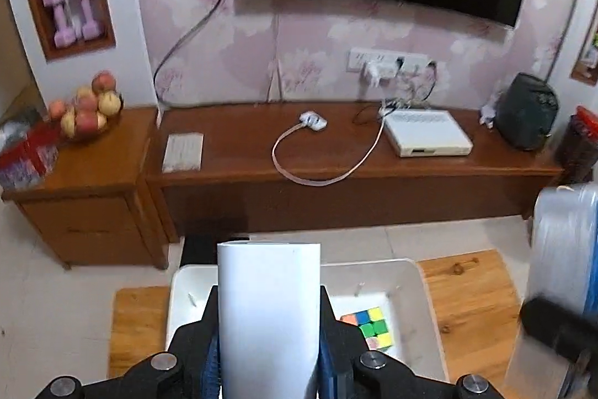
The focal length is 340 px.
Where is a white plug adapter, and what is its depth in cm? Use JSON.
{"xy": [268, 338], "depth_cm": 8.0}
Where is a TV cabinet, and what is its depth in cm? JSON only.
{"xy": [346, 161], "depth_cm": 104.8}
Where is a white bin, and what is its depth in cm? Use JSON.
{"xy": [428, 326], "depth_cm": 35.1}
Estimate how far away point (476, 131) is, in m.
1.197
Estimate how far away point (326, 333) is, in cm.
8.9
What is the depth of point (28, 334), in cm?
98.0
